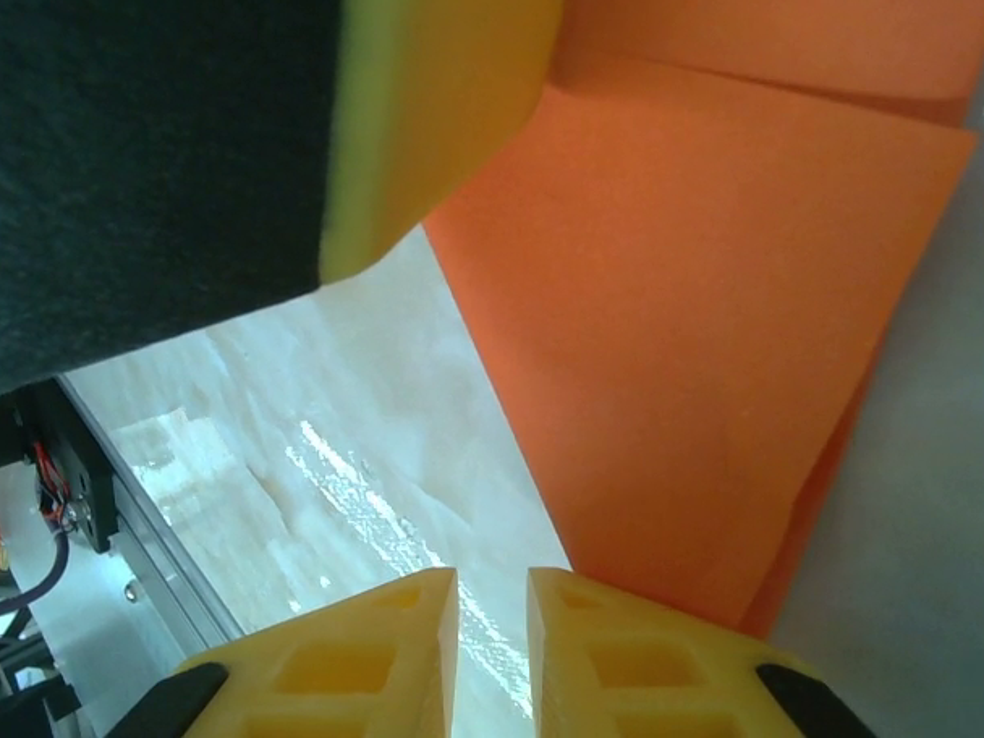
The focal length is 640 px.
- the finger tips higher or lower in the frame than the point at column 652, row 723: higher
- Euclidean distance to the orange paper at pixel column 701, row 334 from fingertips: 0.048 m
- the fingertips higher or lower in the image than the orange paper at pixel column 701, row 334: lower
